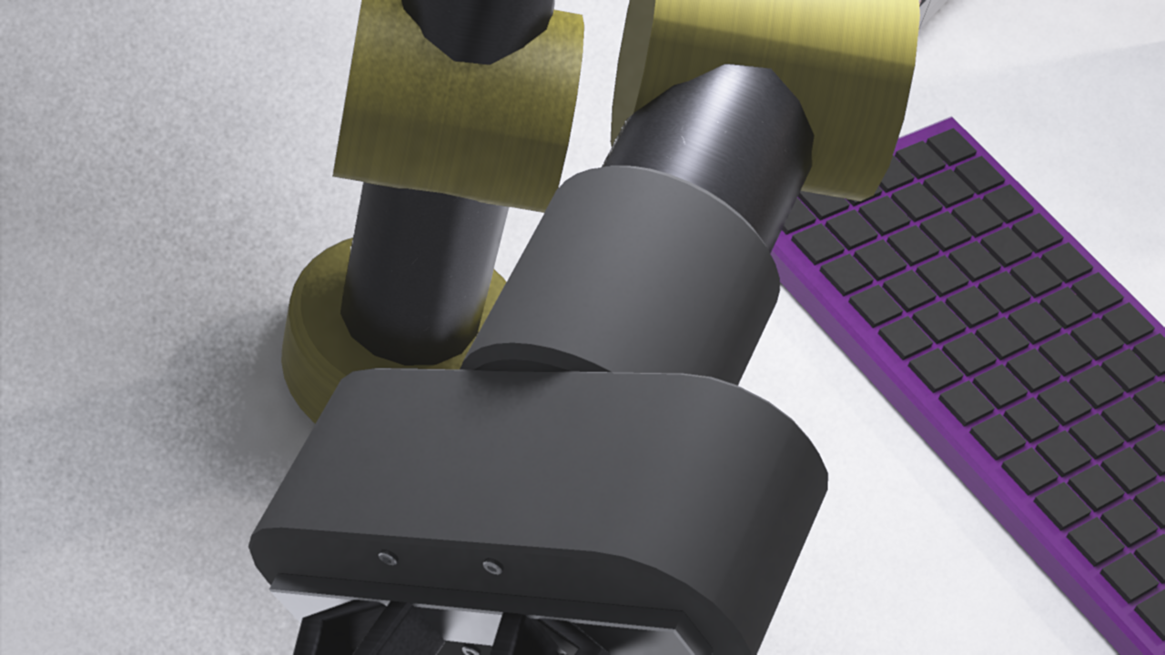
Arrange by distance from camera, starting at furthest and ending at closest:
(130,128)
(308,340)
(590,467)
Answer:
(130,128)
(308,340)
(590,467)

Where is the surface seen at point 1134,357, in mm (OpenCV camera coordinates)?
(227, 12, 965)

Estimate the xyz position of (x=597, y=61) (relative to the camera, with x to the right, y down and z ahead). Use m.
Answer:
(0.007, -0.119, 1.046)

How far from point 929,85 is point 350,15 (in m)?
0.268

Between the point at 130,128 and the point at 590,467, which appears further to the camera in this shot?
the point at 130,128

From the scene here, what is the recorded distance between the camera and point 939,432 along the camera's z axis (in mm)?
923

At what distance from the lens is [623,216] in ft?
1.994

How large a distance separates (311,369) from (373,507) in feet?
0.916

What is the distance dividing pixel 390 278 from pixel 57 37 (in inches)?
9.59

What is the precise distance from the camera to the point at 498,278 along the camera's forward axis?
35.39 inches

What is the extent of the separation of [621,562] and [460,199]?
11.32 inches

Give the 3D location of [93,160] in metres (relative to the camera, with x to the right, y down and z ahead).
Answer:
(-0.197, -0.067, 0.946)

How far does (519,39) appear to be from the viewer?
766 millimetres

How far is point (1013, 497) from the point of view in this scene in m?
0.906

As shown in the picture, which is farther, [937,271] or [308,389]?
[937,271]

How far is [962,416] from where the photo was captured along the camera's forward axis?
3.033ft

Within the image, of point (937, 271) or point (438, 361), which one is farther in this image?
point (937, 271)

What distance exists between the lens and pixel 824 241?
97.4 cm

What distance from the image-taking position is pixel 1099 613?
88.3cm

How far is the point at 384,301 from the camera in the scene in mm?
840

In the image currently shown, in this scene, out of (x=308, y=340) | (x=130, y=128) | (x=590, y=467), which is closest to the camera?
(x=590, y=467)

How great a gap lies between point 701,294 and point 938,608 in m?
0.319

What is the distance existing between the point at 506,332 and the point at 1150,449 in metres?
0.420
